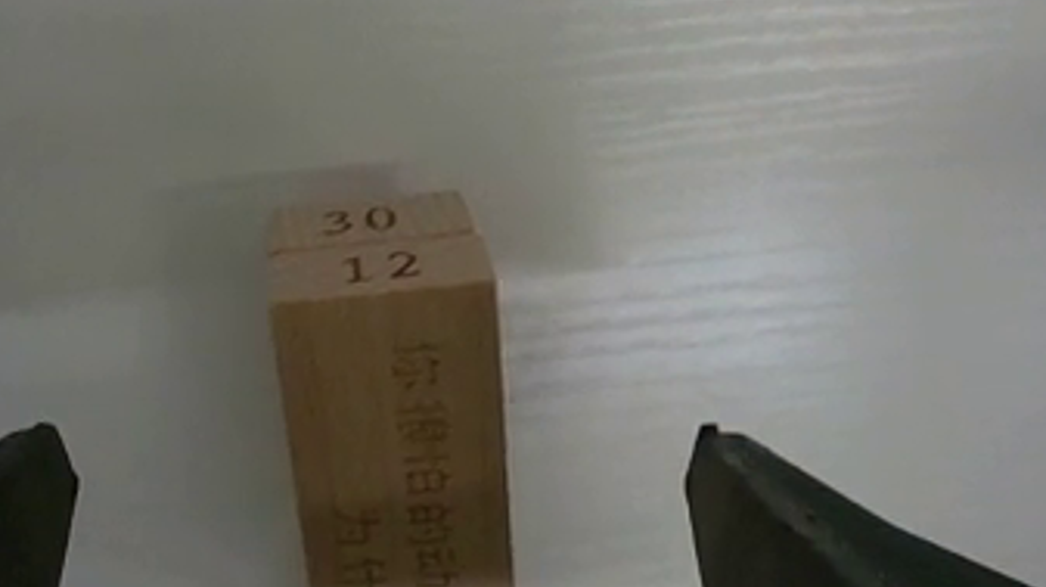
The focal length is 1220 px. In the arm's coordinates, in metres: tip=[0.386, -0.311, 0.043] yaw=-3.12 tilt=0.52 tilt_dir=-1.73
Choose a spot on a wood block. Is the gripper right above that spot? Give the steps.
Wood block: at (386, 327)
Where the gripper would land: (372, 457)
Gap right in the picture ~ 0.001 m
Gap up in the picture ~ 0.020 m
Picture right, in the arm's axes = (cos(yaw), sin(yaw)) = (cos(-3.12), sin(-3.12)) = (-1.000, -0.022)
Picture up, in the arm's axes = (-sin(yaw), cos(yaw)) = (0.022, -1.000)
Move = gap right * picture right + gap up * picture up = 0.001 * (-1.000, -0.022) + 0.020 * (0.022, -1.000) = (-0.001, -0.020) m
Goal = tip + move = (0.386, -0.311) + (-0.001, -0.020) = (0.385, -0.331) m
Length of the move = sqrt((-0.001)**2 + (-0.020)**2) = 0.02002 m
Lined up (within 0.02 m)? 0.02002 >= 0.02, so no
